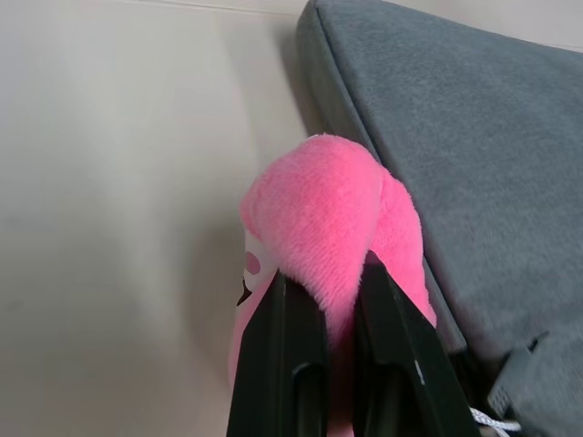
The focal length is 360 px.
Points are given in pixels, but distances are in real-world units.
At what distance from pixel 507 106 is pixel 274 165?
15.8 cm

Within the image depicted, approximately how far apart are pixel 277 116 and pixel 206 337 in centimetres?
11.2

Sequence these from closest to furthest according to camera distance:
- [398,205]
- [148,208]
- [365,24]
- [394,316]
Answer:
1. [394,316]
2. [398,205]
3. [148,208]
4. [365,24]

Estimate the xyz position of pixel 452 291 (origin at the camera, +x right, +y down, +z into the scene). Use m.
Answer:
(0.056, 0.026, 0.125)

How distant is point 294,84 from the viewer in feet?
0.647

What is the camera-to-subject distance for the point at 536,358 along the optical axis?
0.428 feet

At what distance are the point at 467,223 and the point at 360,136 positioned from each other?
55 millimetres

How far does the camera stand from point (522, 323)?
12.9 cm

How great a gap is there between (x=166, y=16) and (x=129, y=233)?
13.3 cm

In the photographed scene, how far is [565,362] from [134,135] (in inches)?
7.57

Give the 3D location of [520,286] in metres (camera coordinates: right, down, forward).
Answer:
(0.086, 0.026, 0.134)

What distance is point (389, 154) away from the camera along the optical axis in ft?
0.472

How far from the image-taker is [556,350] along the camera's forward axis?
0.135 metres

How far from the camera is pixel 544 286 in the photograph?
138mm

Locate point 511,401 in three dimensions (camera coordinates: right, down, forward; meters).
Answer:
(0.075, 0.063, 0.122)

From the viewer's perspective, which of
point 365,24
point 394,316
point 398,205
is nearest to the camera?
point 394,316

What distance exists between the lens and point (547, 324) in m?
0.135

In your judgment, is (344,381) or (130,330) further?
(130,330)

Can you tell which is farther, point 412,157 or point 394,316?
point 412,157

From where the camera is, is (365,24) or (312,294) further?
(365,24)

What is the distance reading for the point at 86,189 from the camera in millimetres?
131

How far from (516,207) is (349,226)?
0.114 metres

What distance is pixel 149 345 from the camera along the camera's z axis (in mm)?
111
